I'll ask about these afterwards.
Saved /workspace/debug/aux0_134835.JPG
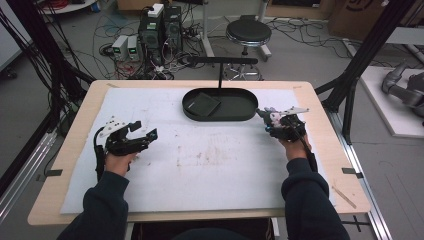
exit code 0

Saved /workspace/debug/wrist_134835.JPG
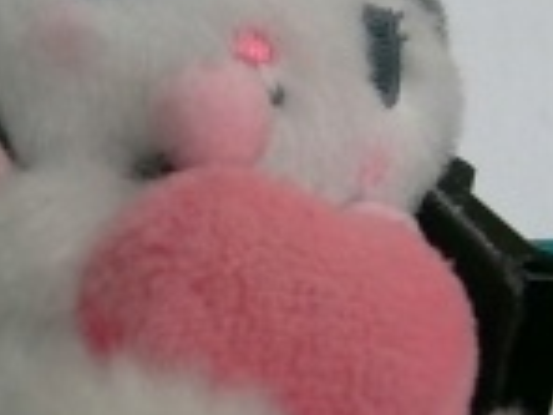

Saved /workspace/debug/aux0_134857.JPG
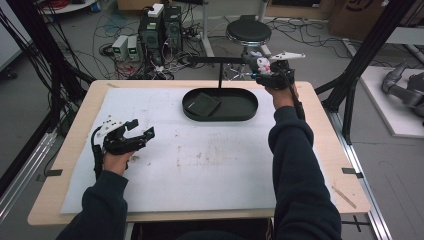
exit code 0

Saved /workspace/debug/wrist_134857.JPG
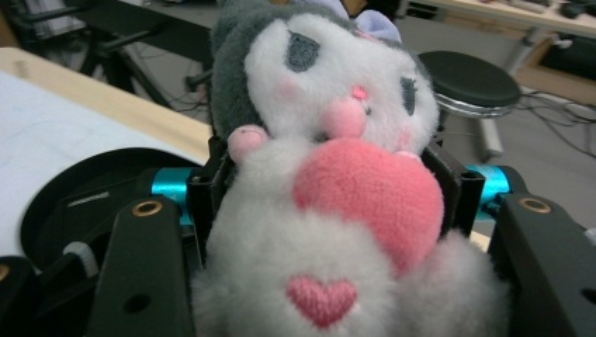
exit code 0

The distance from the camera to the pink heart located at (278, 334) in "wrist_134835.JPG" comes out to 6.2cm.
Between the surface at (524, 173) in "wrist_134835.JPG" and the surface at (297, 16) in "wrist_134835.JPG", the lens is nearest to the surface at (297, 16) in "wrist_134835.JPG".
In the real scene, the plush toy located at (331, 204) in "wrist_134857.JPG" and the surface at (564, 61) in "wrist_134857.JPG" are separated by 248.5cm, point to point.
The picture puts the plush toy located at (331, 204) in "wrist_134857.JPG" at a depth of 6.1cm.
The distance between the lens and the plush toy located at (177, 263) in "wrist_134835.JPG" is 6.3cm.
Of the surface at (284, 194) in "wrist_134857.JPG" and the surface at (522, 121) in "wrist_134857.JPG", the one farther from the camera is the surface at (522, 121) in "wrist_134857.JPG".
